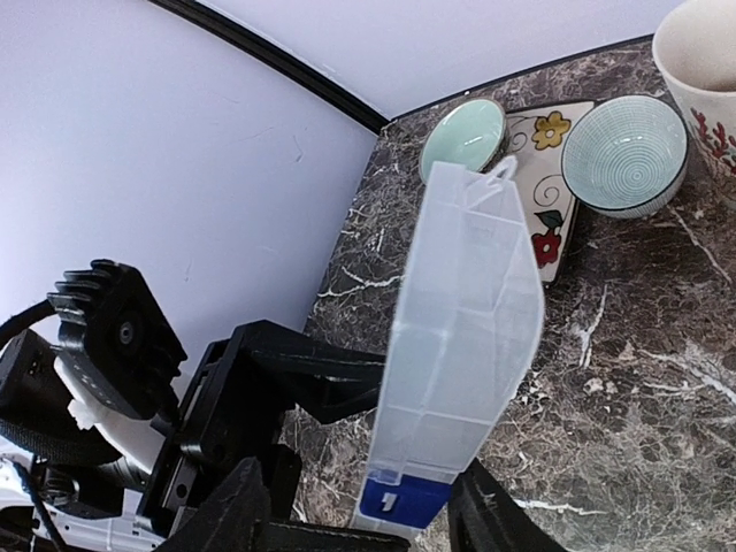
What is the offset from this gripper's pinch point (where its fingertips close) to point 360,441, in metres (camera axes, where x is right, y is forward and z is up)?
(0.004, 0.351, -0.144)

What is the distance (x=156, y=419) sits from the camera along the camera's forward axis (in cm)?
14.9

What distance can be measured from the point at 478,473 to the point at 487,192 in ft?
0.206

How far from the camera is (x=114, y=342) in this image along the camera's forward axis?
4.09 inches

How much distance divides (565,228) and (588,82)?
0.199 meters

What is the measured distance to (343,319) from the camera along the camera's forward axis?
57.9 cm

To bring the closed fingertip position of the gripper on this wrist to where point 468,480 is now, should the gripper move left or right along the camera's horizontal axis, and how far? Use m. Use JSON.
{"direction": "right", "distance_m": 0.025}

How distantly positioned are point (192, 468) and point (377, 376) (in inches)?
3.53

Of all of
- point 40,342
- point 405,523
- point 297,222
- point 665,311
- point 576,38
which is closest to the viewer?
point 405,523

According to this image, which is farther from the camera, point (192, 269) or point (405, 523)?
point (192, 269)

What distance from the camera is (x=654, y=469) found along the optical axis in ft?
0.632

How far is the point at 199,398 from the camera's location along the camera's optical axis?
15.9 cm

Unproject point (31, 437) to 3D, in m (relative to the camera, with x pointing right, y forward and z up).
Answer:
(-0.161, 0.138, -0.080)

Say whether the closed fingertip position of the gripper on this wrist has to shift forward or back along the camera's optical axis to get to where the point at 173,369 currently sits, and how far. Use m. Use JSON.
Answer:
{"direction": "forward", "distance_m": 0.035}

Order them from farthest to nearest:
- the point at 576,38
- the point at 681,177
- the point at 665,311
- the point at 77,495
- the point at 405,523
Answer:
the point at 576,38
the point at 665,311
the point at 681,177
the point at 77,495
the point at 405,523

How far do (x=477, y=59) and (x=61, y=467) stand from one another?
64.8cm

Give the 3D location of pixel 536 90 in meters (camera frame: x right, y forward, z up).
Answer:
(0.225, 0.421, 0.234)

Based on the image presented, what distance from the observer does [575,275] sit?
1.009 ft

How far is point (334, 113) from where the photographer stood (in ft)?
2.403

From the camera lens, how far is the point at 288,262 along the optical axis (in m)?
0.690

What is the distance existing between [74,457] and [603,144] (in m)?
0.445

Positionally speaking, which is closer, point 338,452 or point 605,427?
point 605,427

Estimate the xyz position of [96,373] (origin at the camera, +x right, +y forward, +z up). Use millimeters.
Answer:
(-78, 98, -29)

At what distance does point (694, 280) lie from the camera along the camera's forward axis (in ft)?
0.713

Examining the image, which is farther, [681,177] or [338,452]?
[338,452]

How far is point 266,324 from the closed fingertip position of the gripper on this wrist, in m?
0.103

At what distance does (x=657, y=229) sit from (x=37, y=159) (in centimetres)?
78.3
